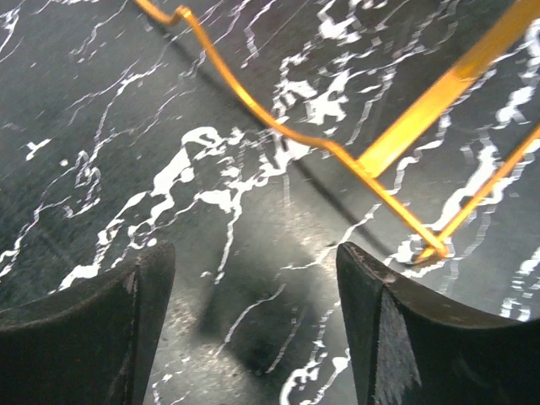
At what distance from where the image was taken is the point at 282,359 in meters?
0.196

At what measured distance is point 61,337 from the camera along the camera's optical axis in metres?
0.069

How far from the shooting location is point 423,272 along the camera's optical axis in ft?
0.667

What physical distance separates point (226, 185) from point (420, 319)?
157mm

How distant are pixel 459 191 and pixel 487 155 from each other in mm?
28

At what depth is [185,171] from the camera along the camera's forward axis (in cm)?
21.4

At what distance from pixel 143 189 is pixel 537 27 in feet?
0.869

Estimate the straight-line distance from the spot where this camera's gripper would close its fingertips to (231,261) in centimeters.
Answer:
6.0

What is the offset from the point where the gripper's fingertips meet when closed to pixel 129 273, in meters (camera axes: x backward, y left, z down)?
(0.045, 0.033, 0.001)

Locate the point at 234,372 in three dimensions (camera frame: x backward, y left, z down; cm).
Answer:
(-19.5, 1.9, 9.1)

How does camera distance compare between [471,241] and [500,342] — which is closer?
[500,342]

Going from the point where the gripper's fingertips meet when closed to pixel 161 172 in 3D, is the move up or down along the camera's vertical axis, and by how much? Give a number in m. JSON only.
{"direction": "up", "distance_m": 0.037}

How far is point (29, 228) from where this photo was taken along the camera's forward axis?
0.209 metres

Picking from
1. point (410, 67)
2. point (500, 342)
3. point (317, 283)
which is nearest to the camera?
point (500, 342)

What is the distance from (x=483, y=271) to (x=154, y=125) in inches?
8.20

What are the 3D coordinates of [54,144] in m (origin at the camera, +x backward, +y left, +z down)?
(-0.218, 0.129, -0.034)

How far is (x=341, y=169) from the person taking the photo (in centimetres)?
21.4

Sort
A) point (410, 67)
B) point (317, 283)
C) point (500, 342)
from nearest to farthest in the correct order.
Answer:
point (500, 342) → point (317, 283) → point (410, 67)

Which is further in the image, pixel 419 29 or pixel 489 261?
pixel 419 29

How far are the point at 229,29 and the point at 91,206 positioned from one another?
0.136 metres

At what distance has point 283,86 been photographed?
0.223 metres

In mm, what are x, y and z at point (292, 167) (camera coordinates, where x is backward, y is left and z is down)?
(-214, -13, -20)

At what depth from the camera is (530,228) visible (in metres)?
0.207

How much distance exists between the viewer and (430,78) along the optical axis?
224 millimetres

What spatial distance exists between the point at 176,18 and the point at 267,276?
16.8 cm

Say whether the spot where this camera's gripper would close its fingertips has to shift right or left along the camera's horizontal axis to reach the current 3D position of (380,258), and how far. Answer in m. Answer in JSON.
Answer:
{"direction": "right", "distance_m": 0.068}
